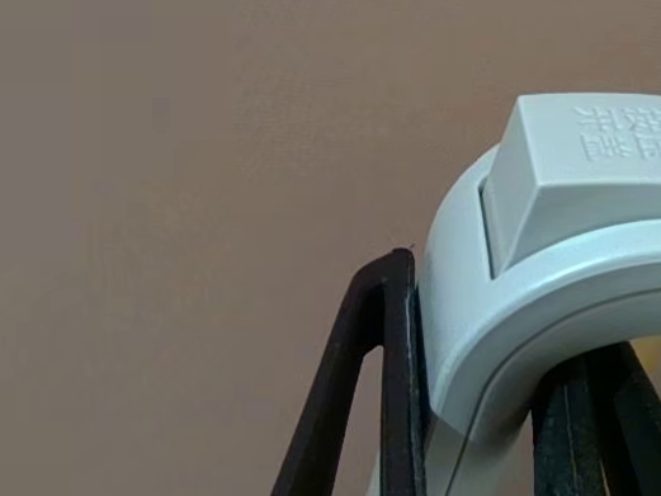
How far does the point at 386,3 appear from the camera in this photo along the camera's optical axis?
0.299 metres

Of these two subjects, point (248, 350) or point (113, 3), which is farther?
point (248, 350)

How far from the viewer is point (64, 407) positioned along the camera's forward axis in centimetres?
33.8

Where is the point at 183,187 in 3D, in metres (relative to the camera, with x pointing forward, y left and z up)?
(0.311, 0.053, 0.021)

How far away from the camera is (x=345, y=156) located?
0.319 metres

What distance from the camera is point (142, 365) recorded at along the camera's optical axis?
33.8cm

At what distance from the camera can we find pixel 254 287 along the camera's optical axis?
0.334 meters

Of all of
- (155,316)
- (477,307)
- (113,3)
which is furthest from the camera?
(155,316)

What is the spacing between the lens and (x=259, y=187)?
317 mm

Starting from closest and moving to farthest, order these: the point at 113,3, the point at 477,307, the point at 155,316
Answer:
the point at 477,307, the point at 113,3, the point at 155,316

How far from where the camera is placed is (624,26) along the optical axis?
32.1cm

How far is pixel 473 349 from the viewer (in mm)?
108

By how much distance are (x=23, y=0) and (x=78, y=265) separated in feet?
0.304

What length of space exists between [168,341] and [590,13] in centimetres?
20.7

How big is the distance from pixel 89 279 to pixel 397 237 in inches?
4.71

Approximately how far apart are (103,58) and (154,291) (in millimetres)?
88

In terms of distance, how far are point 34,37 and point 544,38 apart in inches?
7.05

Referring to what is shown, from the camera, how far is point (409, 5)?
30.1 cm

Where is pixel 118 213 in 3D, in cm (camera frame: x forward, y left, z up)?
(31.0, 7.6, 1.2)

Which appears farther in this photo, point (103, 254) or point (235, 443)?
point (235, 443)

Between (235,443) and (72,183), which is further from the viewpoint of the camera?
(235,443)

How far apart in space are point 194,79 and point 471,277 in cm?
20.3

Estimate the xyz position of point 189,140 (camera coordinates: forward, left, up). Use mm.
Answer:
(304, 49, 37)
